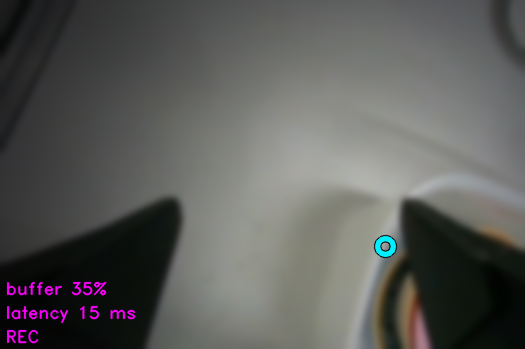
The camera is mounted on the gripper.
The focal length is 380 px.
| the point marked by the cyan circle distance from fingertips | 209 millimetres |
